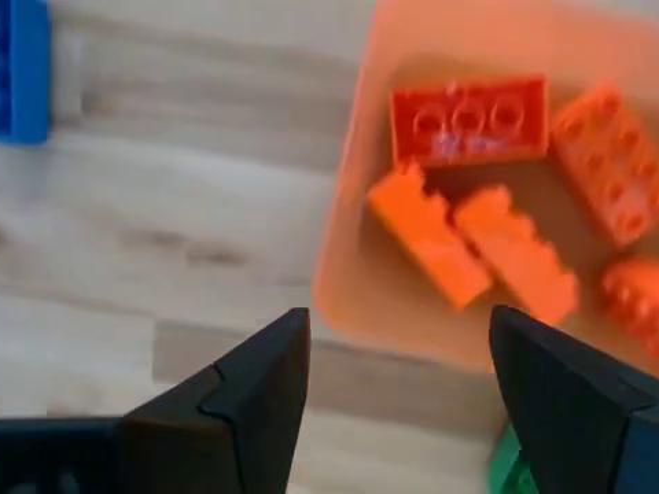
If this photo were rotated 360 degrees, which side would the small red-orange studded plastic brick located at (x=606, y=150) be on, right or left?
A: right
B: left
A
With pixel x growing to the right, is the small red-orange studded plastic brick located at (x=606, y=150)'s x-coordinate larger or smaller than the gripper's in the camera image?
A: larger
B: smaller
A
